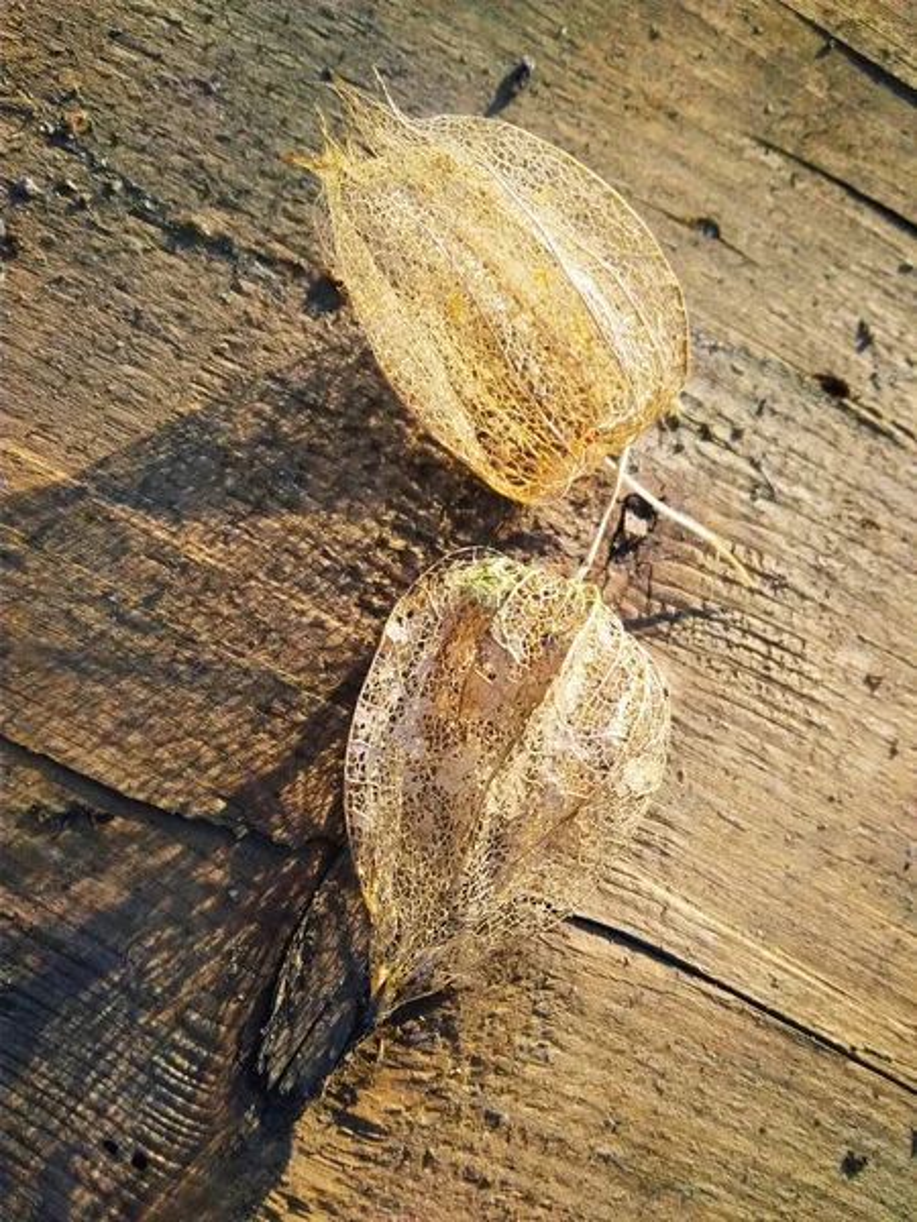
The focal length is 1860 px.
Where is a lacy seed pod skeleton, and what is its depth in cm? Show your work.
Location: (506, 296)
Edge pixels: (339, 84), (742, 573)
Apparent size = √((742 - 339)² + (573 - 84)²) = 634 px
Real size ≈ 6.8 cm
Distance from the camera = focal length · real size / apparent size = 1860 · 6.8 / 634 = 19.9 cm
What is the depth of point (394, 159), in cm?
20.0
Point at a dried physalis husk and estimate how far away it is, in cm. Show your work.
Location: (492, 762)
Edge pixels: (382, 1015), (553, 575)
Apparent size = √((553 - 382)² + (1015 - 575)²) = 472 px
Real size ≈ 4.9 cm
Distance from the camera = focal length · real size / apparent size = 1860 · 4.9 / 472 = 19.3 cm
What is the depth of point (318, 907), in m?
0.203
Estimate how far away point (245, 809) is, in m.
0.204
